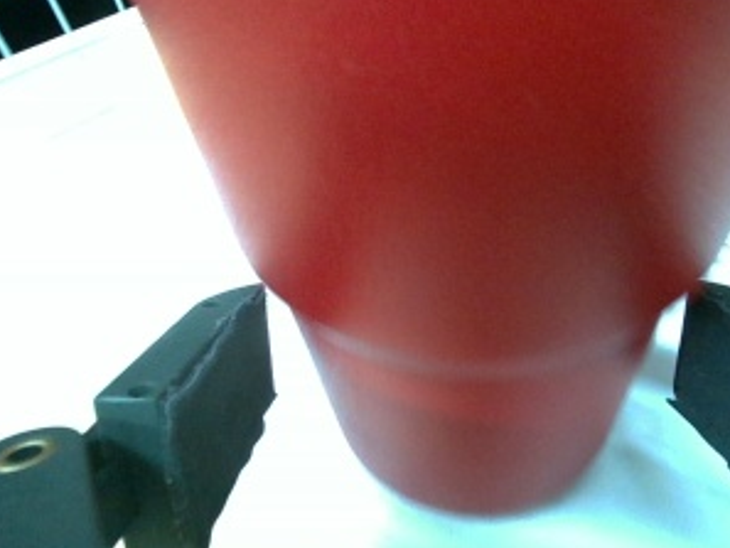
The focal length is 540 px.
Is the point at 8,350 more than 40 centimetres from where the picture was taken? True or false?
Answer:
false
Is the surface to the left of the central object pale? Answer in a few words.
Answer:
Yes, it's bright white.
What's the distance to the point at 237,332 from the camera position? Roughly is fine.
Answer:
approx. 10 centimetres
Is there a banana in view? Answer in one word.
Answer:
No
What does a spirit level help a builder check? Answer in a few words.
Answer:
Whether a surface is level
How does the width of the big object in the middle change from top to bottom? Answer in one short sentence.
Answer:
It tapers, getting narrower toward the bottom.
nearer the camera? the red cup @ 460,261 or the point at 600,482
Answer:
the red cup @ 460,261
